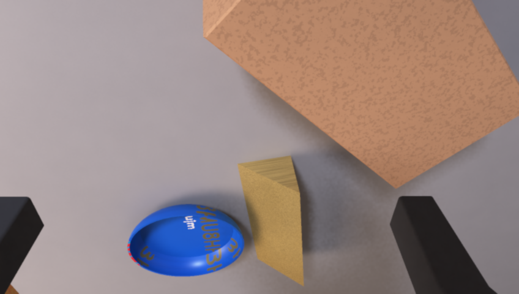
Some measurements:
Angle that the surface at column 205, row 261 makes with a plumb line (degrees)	33
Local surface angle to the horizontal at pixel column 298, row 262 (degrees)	42
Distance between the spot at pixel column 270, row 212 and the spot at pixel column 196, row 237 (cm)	7.5
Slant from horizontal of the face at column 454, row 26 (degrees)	0
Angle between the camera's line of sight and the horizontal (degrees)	46
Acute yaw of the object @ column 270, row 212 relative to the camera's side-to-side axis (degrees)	84
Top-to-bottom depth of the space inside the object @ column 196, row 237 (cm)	1.4
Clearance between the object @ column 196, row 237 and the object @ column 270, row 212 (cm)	1.2
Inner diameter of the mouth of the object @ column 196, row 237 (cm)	8.9
